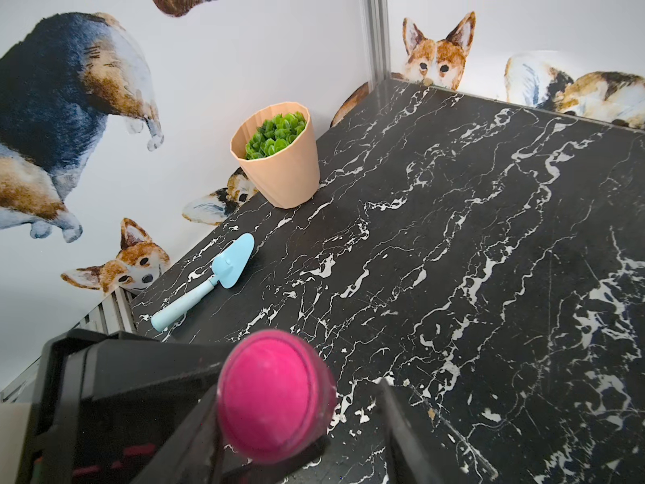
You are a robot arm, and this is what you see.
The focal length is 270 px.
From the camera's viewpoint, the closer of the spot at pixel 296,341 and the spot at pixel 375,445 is the spot at pixel 296,341.
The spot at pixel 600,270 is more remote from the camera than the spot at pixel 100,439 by 8.4 inches.
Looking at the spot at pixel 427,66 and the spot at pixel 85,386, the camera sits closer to the spot at pixel 85,386.
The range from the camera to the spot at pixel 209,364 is 3.9 inches.
